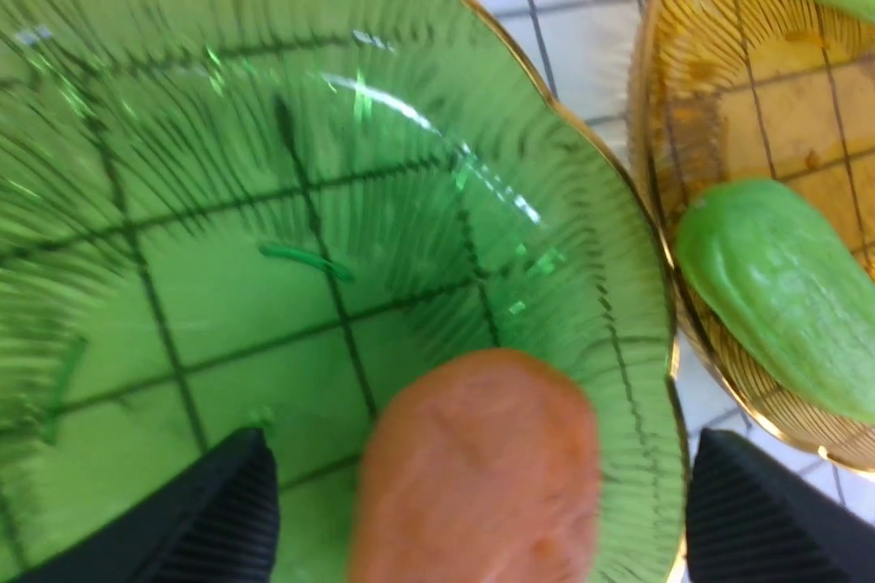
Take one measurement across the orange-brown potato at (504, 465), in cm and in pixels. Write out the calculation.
Real size ≈ 6.1 cm
Opposite edges: (361, 465), (599, 465)
Apparent size = 599 − 361 = 238 px
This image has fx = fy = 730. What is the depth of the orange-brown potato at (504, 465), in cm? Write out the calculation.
Depth = focal length × real size / apparent size = 730 × 6.1 / 238 = 18.7 cm
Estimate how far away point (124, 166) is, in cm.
18.7
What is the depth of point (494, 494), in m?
0.171
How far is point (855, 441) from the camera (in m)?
0.281
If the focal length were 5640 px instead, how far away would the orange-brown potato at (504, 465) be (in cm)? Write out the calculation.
Depth = focal length × real size / apparent size = 5640 × 6.1 / 238 = 144.6 cm
